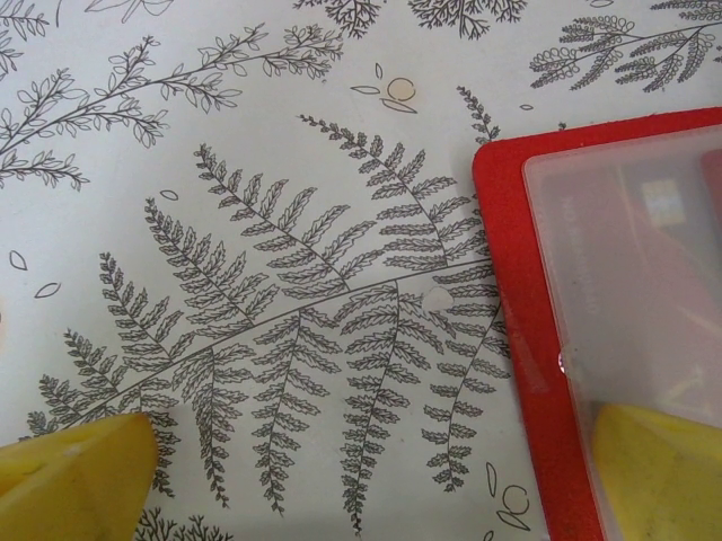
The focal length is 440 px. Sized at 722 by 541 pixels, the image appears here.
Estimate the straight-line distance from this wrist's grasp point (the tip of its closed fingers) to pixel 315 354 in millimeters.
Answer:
23

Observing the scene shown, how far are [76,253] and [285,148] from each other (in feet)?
0.20

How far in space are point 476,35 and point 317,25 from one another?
4.5cm

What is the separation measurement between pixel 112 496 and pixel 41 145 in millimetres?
97

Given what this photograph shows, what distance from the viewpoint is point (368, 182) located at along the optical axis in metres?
0.11

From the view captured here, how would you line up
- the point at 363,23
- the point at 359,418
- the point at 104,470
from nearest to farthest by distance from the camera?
the point at 104,470 < the point at 359,418 < the point at 363,23

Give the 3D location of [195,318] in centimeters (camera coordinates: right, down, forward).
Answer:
(-4.2, 1.2, 10.8)

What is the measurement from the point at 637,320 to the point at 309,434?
80mm

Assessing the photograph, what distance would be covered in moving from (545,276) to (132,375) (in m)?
0.10

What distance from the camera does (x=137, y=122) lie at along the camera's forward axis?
12.1 cm

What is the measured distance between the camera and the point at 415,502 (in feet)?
0.32

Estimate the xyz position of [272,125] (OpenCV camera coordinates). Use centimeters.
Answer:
(-2.5, -3.9, 11.9)

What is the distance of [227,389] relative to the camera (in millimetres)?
104

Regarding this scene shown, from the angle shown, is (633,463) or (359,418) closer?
(633,463)

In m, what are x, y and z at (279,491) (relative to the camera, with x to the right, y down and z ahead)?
(-0.019, 0.050, 0.099)

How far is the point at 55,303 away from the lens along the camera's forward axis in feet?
0.36

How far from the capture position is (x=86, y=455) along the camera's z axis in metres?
0.07

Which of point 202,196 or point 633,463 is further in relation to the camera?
point 202,196

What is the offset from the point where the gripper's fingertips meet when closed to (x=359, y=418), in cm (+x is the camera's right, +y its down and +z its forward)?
(-0.3, 0.0, 0.8)

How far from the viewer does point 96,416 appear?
0.10 metres

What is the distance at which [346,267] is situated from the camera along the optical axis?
10.9 centimetres

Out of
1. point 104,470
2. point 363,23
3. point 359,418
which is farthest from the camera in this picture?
point 363,23

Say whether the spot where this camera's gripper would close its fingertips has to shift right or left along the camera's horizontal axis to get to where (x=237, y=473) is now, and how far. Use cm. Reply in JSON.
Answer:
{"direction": "left", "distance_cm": 3.1}

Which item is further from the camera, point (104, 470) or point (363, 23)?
point (363, 23)

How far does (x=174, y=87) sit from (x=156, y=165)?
0.02 m

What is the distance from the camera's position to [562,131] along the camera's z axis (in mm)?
107

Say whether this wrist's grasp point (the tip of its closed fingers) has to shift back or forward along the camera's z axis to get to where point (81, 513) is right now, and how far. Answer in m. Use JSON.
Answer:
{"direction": "back", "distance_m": 0.022}
